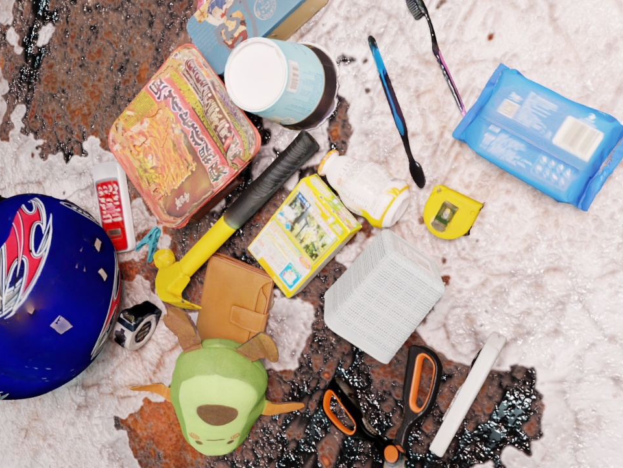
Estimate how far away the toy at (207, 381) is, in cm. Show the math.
Edges: (169, 307), (280, 413)
Actual size ≈ 19.9 cm
Apparent size = √((280 − 169)² + (413 − 307)²) = 153 px
Focal length ≈ 600 px
Depth = focal length × actual size / apparent size = 600 × 19.9 / 153 = 78.0 cm
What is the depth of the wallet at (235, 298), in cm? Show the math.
Edges: (219, 253), (202, 339)
Actual size ≈ 11.9 cm
Apparent size = √((219 − 202)² + (339 − 253)²) = 88 px
Depth = focal length × actual size / apparent size = 600 × 11.9 / 88 = 81.1 cm
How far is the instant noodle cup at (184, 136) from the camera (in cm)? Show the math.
Edges: (130, 181), (226, 91)
Actual size ≈ 16.4 cm
Apparent size = √((226 − 130)² + (181 − 91)²) = 132 px
Depth = focal length × actual size / apparent size = 600 × 16.4 / 132 = 74.5 cm
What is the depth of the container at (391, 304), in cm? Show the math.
Edges: (418, 250), (346, 340)
Actual size ≈ 12.9 cm
Apparent size = √((418 − 346)² + (340 − 250)²) = 115 px
Depth = focal length × actual size / apparent size = 600 × 12.9 / 115 = 67.3 cm
